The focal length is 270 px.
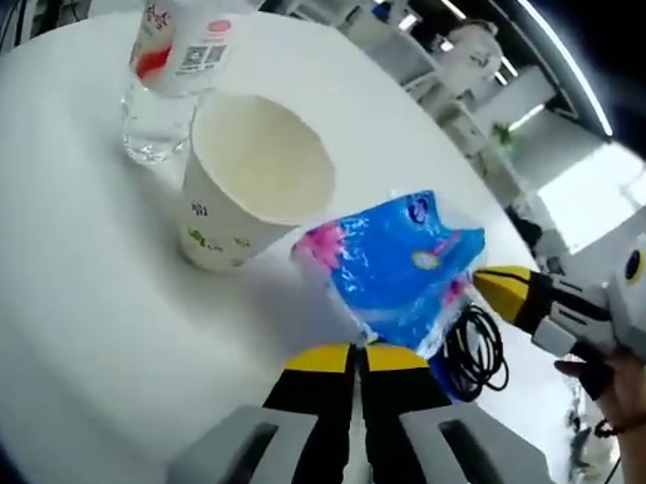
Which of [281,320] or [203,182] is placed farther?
[281,320]

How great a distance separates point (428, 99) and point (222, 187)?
254.3 centimetres

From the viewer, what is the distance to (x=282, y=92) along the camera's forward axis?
11.21 inches

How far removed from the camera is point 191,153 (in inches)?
3.40

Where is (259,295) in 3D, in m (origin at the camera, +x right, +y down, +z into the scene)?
(-0.040, 0.033, 0.159)

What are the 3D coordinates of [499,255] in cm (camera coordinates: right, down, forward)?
(39.6, 3.4, 50.5)

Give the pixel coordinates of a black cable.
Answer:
(472, 346)

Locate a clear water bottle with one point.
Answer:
[177,52]

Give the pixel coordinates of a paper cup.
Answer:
[250,178]

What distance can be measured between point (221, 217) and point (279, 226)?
2.3cm

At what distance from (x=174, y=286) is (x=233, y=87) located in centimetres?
21.5

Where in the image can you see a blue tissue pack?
(402, 266)

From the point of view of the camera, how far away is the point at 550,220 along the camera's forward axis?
8.524ft

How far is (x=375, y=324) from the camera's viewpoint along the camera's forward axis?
4.87 inches

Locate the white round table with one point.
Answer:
[59, 285]

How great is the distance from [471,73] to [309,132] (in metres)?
2.431

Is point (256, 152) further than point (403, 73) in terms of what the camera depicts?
No

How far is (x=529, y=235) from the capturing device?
188.7cm

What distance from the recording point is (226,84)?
0.756ft

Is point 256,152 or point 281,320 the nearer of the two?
point 256,152

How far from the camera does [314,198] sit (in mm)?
114

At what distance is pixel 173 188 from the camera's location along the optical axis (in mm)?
153
